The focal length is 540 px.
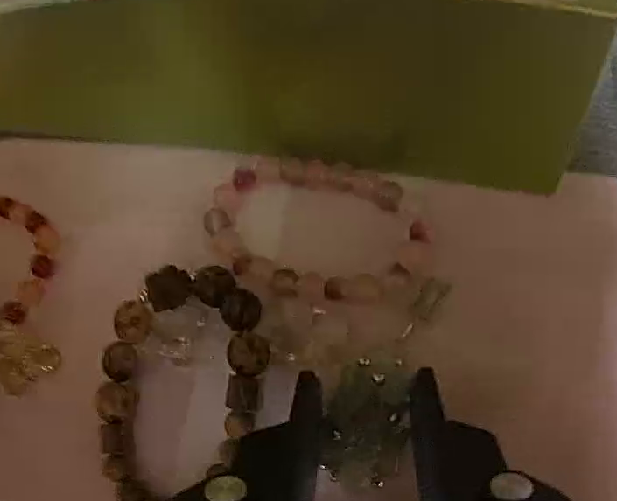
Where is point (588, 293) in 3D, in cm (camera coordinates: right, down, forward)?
(7.4, 1.1, 12.9)

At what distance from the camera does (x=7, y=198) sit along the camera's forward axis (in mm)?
181

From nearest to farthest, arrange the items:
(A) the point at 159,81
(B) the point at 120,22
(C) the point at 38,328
(B) the point at 120,22, (A) the point at 159,81, (C) the point at 38,328

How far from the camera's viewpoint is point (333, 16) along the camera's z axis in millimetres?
96

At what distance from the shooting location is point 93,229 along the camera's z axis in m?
0.169

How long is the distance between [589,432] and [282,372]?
0.081 meters

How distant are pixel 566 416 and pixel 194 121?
0.130 metres

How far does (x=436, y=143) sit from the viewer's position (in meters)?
0.132

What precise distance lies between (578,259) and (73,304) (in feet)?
0.496

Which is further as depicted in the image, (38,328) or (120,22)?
(38,328)

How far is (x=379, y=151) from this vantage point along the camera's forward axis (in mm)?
144

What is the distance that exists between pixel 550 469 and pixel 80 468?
0.131 metres

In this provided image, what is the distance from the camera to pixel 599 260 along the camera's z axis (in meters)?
0.131

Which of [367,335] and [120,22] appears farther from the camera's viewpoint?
[367,335]

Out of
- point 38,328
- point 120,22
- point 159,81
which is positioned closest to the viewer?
point 120,22

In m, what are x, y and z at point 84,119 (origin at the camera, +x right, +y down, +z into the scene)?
(-0.076, -0.044, 0.167)

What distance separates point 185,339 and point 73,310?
0.042 m

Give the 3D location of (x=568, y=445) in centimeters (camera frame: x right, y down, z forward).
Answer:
(6.4, 4.9, 11.7)

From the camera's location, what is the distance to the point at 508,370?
127 mm

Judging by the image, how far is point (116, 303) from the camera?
15.7 centimetres

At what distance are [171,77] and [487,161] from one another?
85mm

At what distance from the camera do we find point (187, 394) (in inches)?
5.63

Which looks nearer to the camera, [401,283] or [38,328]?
[401,283]
